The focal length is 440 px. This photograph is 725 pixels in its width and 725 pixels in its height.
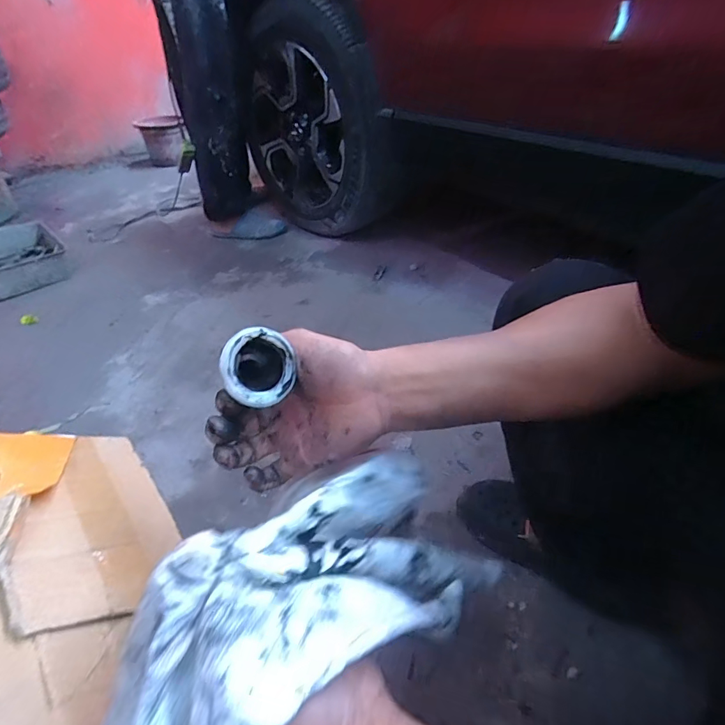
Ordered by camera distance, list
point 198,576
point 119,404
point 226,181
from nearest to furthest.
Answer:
point 198,576 < point 119,404 < point 226,181

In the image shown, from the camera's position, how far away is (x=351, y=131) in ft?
3.800

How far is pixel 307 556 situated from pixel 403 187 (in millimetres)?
1177

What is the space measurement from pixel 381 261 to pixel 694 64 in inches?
32.08

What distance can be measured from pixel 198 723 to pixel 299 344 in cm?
20.7

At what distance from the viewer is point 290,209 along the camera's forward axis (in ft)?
5.065

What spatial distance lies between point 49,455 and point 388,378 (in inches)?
14.20

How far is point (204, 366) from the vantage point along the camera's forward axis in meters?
1.042

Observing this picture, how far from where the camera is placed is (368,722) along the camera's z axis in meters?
0.213

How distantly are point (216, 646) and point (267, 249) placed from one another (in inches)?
55.38

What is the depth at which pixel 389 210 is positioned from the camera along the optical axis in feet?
4.460

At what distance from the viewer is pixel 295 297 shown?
4.083 feet

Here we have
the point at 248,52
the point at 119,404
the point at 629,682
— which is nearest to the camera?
the point at 629,682

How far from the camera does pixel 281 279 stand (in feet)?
4.335

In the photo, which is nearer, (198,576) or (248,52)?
(198,576)

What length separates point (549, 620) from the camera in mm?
619

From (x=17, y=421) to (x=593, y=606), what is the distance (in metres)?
1.108

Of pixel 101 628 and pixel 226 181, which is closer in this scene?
pixel 101 628

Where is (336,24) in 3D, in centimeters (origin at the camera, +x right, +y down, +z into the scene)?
(-6.6, -83.5, 105.3)

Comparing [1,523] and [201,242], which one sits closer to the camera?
[1,523]

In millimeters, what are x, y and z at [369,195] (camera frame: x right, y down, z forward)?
(18, -505, 1306)

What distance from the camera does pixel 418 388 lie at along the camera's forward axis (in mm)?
316

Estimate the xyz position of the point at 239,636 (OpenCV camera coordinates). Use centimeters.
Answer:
(-5.6, 12.3, 20.0)
